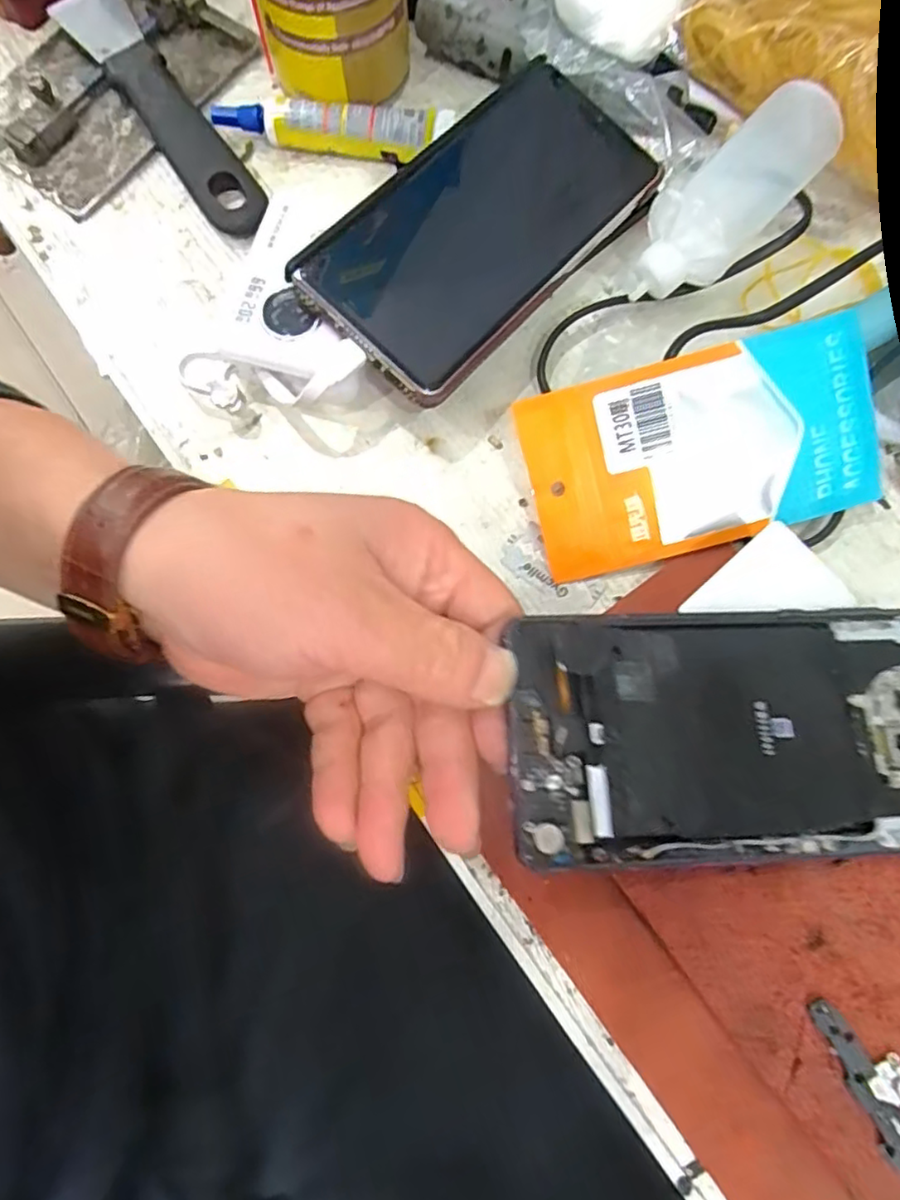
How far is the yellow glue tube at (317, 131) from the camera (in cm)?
29.3
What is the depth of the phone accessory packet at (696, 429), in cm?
23.8
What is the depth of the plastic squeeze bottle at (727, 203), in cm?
25.3
